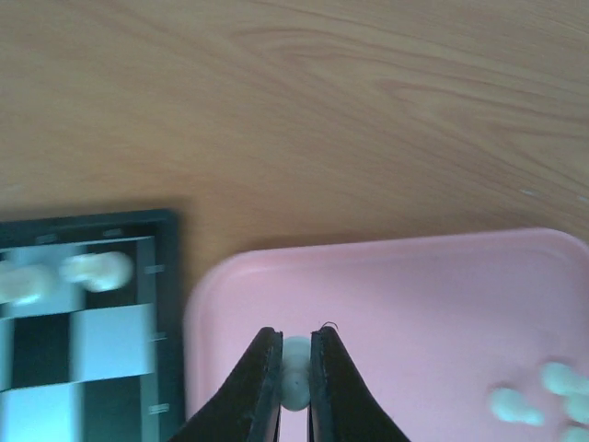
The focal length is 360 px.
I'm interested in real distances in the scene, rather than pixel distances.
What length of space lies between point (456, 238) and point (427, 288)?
0.103 ft

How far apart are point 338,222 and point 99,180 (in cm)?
13.5

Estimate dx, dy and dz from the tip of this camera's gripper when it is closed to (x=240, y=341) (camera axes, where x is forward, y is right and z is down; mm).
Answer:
(87, -29, 27)

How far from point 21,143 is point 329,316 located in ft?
0.645

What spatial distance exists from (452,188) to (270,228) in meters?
0.109

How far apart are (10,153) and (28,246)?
0.209ft

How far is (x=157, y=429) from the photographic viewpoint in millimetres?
160

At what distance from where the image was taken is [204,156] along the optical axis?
20.6 cm

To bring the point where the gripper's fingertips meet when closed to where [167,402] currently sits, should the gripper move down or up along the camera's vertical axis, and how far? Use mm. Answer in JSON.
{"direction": "down", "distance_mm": 49}

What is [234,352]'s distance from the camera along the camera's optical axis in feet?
0.595

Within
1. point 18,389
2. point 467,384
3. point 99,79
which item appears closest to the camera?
point 18,389

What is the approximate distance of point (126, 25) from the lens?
221 mm

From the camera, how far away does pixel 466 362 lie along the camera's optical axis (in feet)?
0.615

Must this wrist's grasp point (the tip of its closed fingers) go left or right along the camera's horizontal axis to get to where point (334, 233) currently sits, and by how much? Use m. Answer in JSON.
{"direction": "right", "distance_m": 0.021}

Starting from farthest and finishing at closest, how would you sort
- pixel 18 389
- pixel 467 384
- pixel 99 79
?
pixel 99 79 → pixel 467 384 → pixel 18 389

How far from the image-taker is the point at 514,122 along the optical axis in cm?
22.3

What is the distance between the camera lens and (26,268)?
0.171m

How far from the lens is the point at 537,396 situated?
0.185m

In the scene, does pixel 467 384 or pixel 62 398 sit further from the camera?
pixel 467 384

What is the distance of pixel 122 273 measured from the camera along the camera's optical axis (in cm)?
17.3

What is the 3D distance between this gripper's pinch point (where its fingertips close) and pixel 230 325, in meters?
0.097

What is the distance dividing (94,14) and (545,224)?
0.988 feet

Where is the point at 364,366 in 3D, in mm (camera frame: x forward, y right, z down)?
(184, 36, 75)

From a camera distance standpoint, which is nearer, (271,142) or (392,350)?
(392,350)

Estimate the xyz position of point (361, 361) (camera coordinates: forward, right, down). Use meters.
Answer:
(0.185, 0.034, 0.072)

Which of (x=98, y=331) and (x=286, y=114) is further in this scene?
(x=286, y=114)

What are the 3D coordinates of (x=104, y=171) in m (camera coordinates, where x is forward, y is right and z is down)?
(0.200, -0.107, -0.027)
